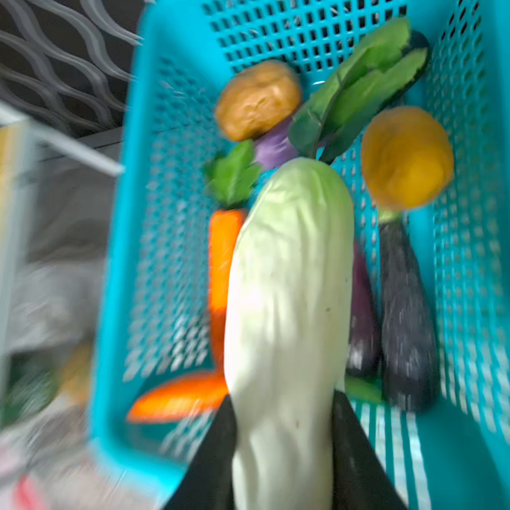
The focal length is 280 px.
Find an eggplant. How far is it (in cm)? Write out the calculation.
Pixel: (409, 337)
Edge pixels: (383, 313), (430, 312)
Span in pixels = sqrt((430 - 383)^2 + (313 - 312)^2) = 47 px
True span: about 3.2 cm
Depth = focal length * true span / span in pixels = 280 * 3.2 / 47 = 19.1 cm
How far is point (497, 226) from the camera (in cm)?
15.0
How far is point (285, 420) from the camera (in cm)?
7.7
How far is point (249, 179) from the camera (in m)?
0.28
